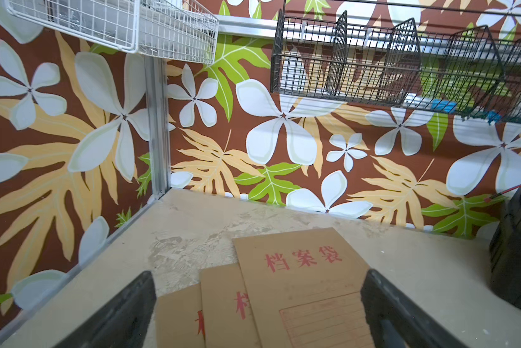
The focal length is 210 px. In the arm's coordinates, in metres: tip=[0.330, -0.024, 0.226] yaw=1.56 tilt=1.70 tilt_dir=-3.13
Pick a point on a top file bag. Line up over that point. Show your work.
Top file bag: pixel (305, 291)
Where the gripper would land: below the image
Offset right in the image ≈ 0.096 m
Offset up in the image ≈ 0.180 m
Image right, in the arm's axes = (cos(yaw), sin(yaw)) = (cos(1.56), sin(1.56)) = (0.011, 1.000)
Image up, in the arm's axes = (-sin(yaw), cos(yaw)) = (-1.000, 0.011)
Move = offset right × image right + offset up × image up = 0.096 × (0.011, 1.000) + 0.180 × (-1.000, 0.011) = (-0.179, 0.098) m
New position = tip + move = (0.330, -0.024) + (-0.179, 0.098) = (0.151, 0.074) m
Distance to move = √((-0.179)² + 0.098²) = 0.204 m
Lined up already (within 0.02 m)? 0.204 ≥ 0.02, so no
